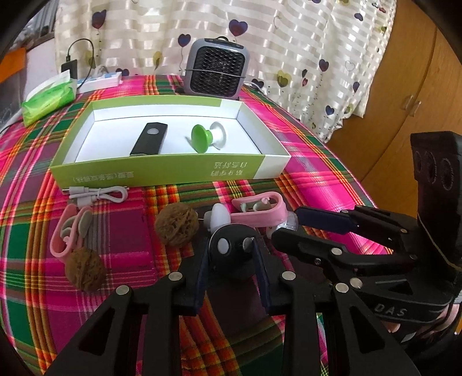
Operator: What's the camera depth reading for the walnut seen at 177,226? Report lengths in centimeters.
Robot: about 10.8 cm
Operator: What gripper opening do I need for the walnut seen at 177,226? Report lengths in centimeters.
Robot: about 3.1 cm
